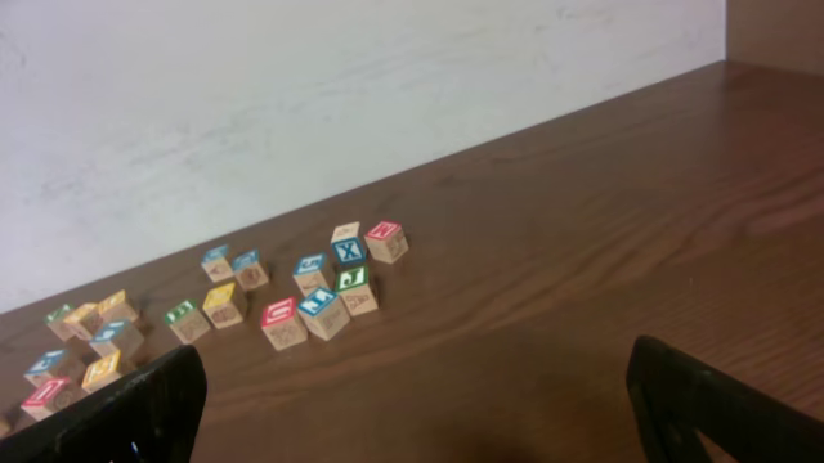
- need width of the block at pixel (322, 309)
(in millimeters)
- About 38 mm.
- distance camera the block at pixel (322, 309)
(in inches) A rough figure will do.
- About 14 in.
